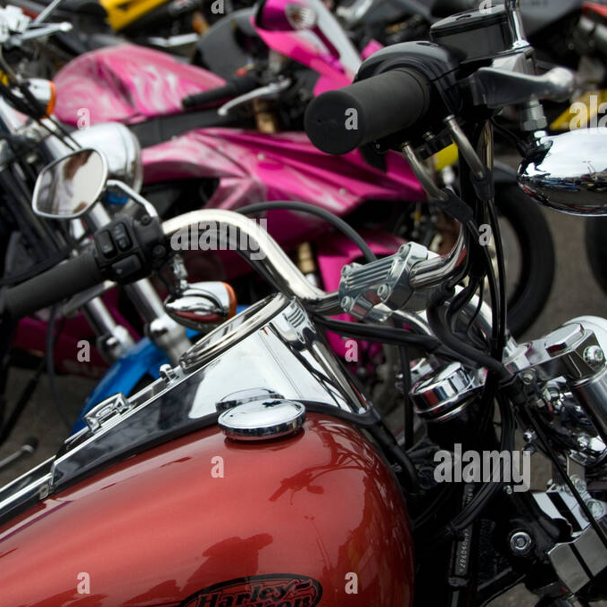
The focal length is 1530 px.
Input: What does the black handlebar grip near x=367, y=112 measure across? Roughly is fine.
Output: about 4 cm
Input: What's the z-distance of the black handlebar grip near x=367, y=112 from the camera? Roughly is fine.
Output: about 92 cm
